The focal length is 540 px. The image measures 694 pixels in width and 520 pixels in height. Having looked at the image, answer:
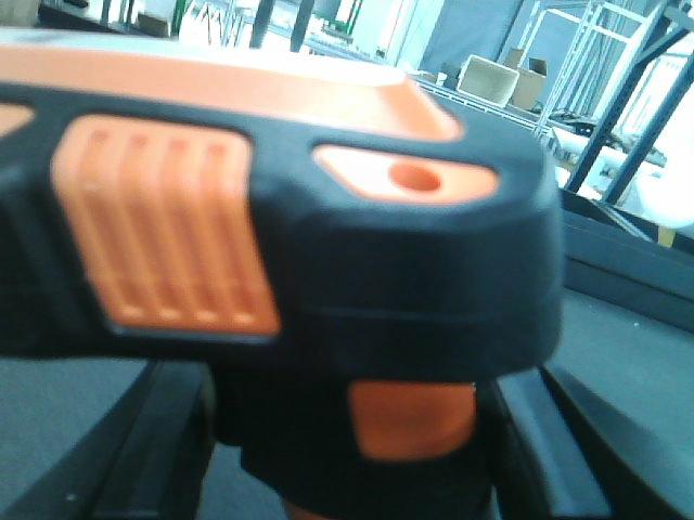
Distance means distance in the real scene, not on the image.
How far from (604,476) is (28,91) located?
8.9cm

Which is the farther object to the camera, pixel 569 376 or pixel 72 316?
pixel 569 376

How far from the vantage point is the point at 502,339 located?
6.2 centimetres

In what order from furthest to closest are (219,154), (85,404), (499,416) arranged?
1. (85,404)
2. (499,416)
3. (219,154)

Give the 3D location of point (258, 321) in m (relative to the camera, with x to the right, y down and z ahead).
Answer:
(-0.010, 0.009, 0.063)

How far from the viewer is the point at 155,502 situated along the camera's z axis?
0.240 ft

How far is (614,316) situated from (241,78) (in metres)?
0.708

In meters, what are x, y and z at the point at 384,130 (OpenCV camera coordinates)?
(0.005, -0.014, 0.066)

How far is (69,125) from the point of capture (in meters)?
0.060

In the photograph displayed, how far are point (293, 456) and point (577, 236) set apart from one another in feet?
2.197

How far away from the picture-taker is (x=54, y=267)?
2.34 inches

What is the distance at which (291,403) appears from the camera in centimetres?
8.4

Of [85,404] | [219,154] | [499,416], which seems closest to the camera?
[219,154]

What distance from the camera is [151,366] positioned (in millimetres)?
97

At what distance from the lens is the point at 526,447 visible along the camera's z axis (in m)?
0.083

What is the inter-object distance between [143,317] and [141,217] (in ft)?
0.041

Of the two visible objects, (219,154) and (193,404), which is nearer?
(219,154)

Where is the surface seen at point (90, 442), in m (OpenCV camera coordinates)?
(-0.039, 0.031, 0.083)

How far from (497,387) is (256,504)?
20.2 cm

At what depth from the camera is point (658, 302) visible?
714 mm

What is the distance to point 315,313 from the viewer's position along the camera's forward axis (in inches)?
2.37

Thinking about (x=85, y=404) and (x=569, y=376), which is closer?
(x=569, y=376)
